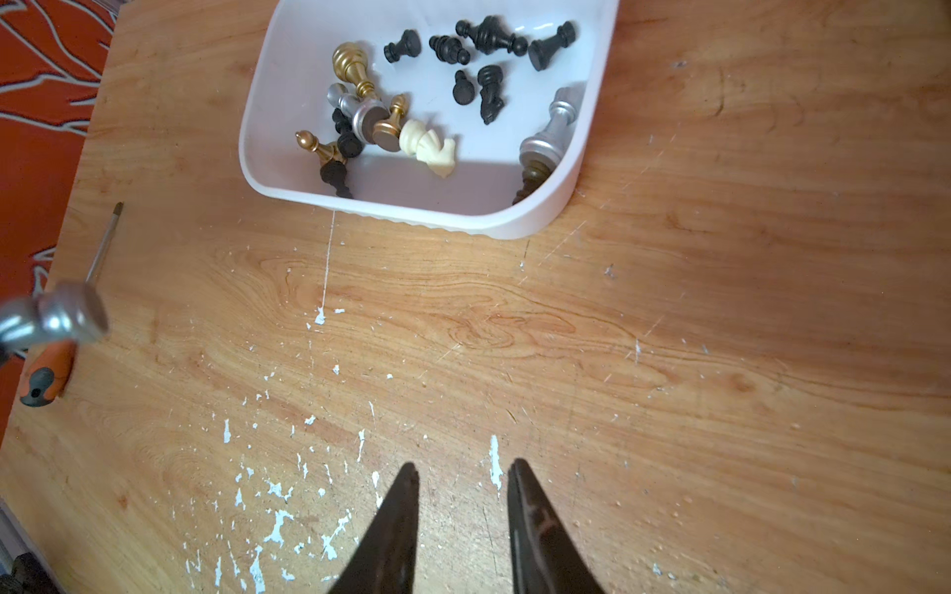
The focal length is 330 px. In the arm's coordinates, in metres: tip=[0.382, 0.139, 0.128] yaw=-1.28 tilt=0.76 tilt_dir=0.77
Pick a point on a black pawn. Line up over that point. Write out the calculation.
Black pawn: at (543, 48)
Spot straight below the gripper: (542, 418)
Gap right in the image ≈ 0.012 m
Gap up in the image ≈ 0.215 m
Image right, in the arm's axes = (cos(yaw), sin(yaw)) = (cos(-1.28), sin(-1.28)) = (0.287, -0.958)
Image up, in the arm's axes = (-sin(yaw), cos(yaw)) = (0.958, 0.287)
Move = gap right * image right + gap up * image up = 0.012 * (0.287, -0.958) + 0.215 * (0.958, 0.287) = (0.209, 0.050) m
Goal = tip + move = (0.382, 0.139) + (0.209, 0.050) = (0.591, 0.189) m
Length of the move = sqrt(0.209^2 + 0.050^2) = 0.215 m
Lined up before the move (within 0.02 m)? 0.215 >= 0.02, so no
